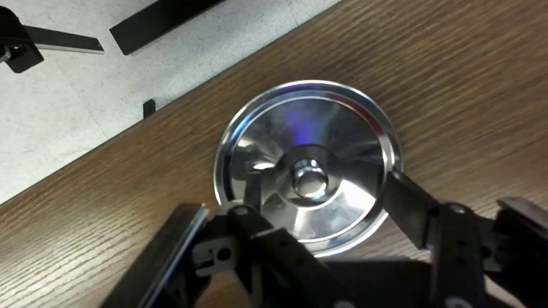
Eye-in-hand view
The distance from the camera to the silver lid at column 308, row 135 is 16 centimeters.
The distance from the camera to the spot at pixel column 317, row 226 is 17 centimeters.
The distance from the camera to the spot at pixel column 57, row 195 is 17 centimeters.
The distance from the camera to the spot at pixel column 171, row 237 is 10 centimeters.
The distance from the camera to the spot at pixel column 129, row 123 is 87 centimeters.
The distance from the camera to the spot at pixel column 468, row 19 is 15 centimeters.
